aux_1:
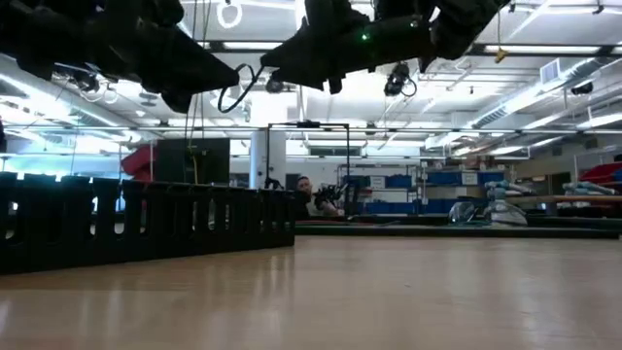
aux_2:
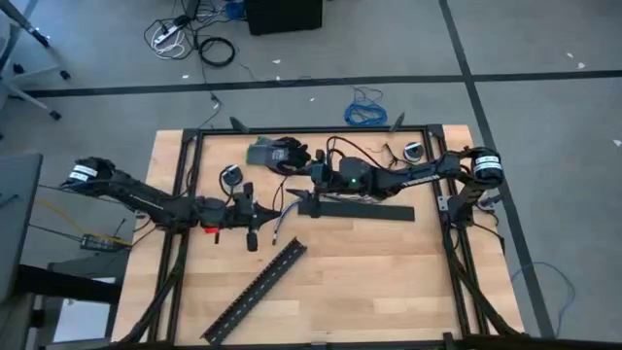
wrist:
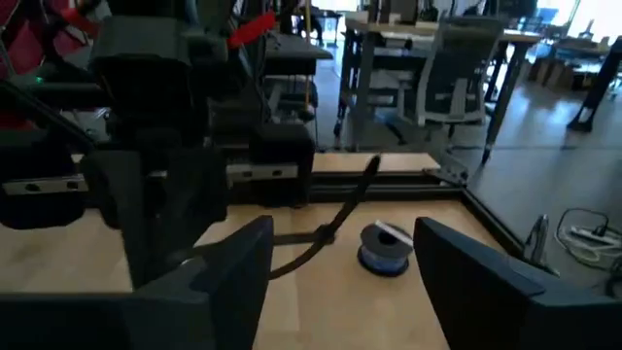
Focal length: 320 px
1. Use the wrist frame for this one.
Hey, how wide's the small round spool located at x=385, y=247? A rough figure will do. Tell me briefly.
Somewhere near 67 mm.
